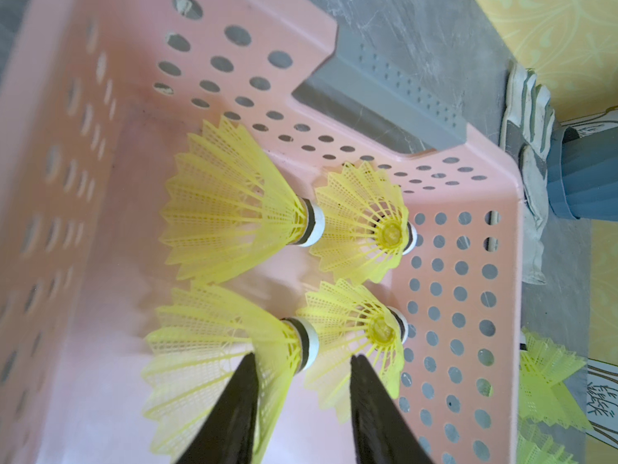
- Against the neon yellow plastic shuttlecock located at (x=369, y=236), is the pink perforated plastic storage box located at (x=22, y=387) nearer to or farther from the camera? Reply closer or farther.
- closer
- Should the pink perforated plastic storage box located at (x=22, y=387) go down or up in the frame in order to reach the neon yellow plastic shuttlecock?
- up
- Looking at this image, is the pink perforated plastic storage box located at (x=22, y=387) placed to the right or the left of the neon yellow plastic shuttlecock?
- left
